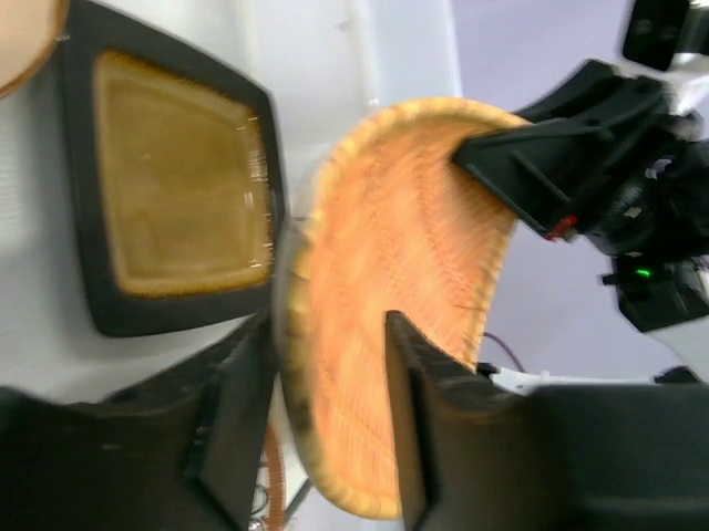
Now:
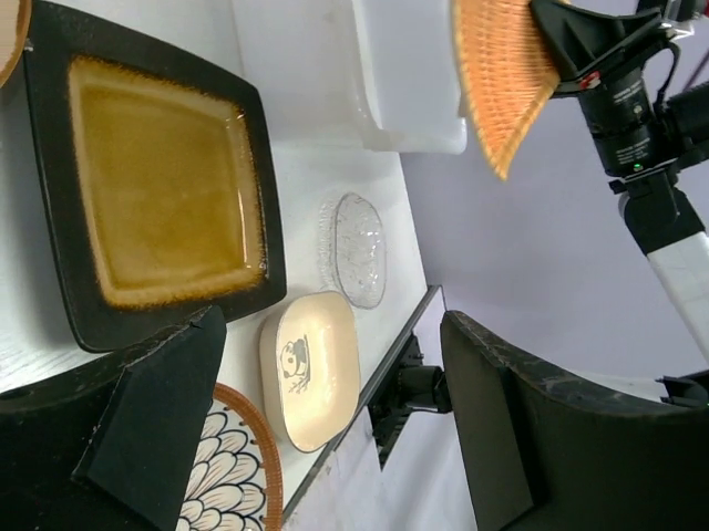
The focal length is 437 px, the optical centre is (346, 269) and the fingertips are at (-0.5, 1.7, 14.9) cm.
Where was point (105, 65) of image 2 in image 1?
[131, 61]
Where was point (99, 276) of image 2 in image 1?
[116, 265]
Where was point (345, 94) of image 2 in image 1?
[359, 99]
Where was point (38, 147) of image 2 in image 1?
[67, 132]
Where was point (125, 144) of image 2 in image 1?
[145, 137]
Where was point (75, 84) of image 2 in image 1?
[103, 76]
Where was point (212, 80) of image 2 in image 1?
[228, 83]
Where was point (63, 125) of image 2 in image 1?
[91, 113]
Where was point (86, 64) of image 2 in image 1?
[114, 58]
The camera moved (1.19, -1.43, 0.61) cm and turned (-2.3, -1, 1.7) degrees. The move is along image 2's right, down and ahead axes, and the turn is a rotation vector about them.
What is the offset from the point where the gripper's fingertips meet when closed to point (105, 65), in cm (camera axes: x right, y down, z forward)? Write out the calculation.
In image 1: (131, 61)
Lens distortion: small
Corrected for the turn = (131, 61) rotated by (2.3, 1, -1.7) degrees = (130, 47)
Disparity in x = 130 − 105 = 25 px
Pixels from centre = 130 − 346 = -216 px
Depth = (focal length × move right − pixels from centre × move ahead) / disparity = (437 × 1.19 − (-216) × 0.61) / 25 = (520.03 − (-131.76)) / 25 = 651.79 / 25 = 26.1 cm
Right of the camera ≈ -14.6 cm
Down from the camera ≈ -12.4 cm
From the fingertips = (right, down, depth) − fingertips = (-14.6, -12.4, 26.1) − (-0.5, 1.7, 14.9) = (-14.1, -14.1, 11.2) cm
Would the fingertips close on that exact spot? no
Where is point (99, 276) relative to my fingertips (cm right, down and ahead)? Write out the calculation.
In image 1: (116, 265)
Lens distortion: small
Corrected for the turn = (116, 265) rotated by (2.3, 1, -1.7) degrees = (125, 254)
Disparity in x = 125 − 99 = 26 px
Pixels from centre = 125 − 346 = -221 px
Depth = (focal length × move right − pixels from centre × move ahead) / disparity = (437 × 1.19 − (-221) × 0.61) / 26 = (520.03 − (-134.81)) / 26 = 654.84 / 26 = 25.2 cm
Right of the camera ≈ -14.4 cm
Down from the camera ≈ 0.4 cm
From the fingertips = (right, down, depth) − fingertips = (-14.4, 0.4, 25.2) − (-0.5, 1.7, 14.9) = (-13.9, -1.3, 10.3) cm
Would the fingertips close on that exact spot? no
